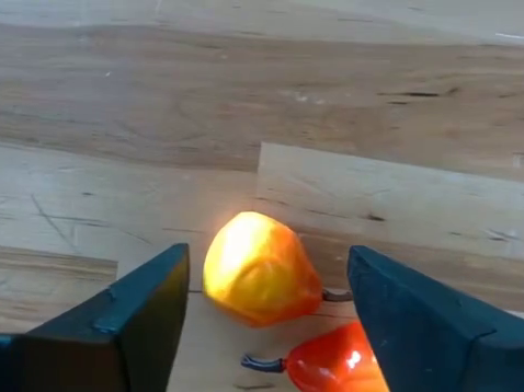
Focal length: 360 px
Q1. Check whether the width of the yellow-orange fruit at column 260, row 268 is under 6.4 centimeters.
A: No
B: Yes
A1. B: Yes

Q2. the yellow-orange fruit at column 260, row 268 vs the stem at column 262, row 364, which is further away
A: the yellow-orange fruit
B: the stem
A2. B: the stem

